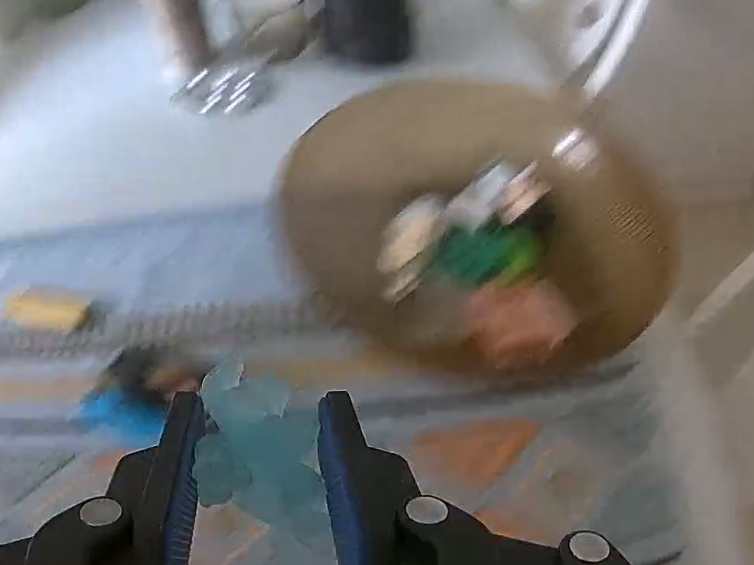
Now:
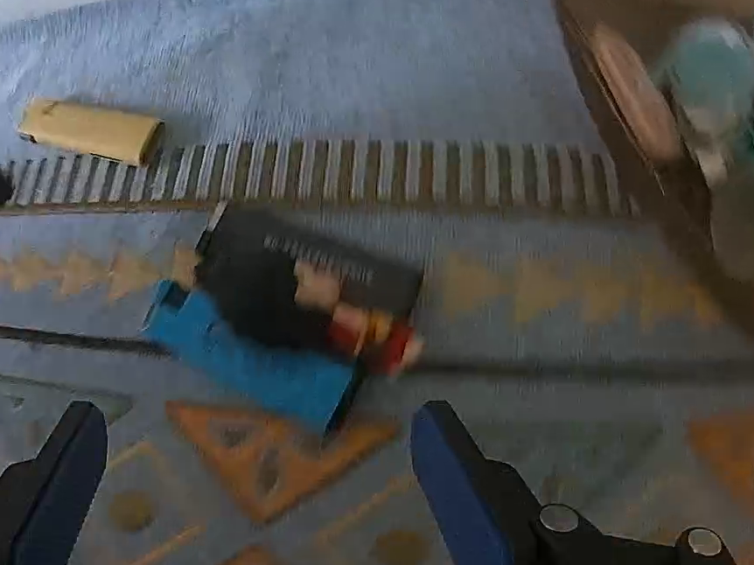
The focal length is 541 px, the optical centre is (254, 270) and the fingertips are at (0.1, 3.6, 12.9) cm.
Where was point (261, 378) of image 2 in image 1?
[145, 426]
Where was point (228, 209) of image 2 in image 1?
[126, 345]
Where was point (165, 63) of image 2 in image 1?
[93, 270]
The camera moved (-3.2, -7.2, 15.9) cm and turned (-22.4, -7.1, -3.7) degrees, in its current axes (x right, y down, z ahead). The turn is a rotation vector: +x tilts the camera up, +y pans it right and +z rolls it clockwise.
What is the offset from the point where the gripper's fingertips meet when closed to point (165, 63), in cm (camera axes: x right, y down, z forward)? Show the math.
Match in image 1: (93, 270)
Lens distortion: too large to triangulate
Estimated depth ≈ 24.7 cm
Right of the camera ≈ -4.3 cm
Down from the camera ≈ -10.1 cm
From the fingertips = (right, down, depth) - fingertips = (-4.3, -10.1, 24.7) - (0.1, 3.6, 12.9) = (-4.4, -13.7, 11.8) cm
Is that point where the fingertips would close? no
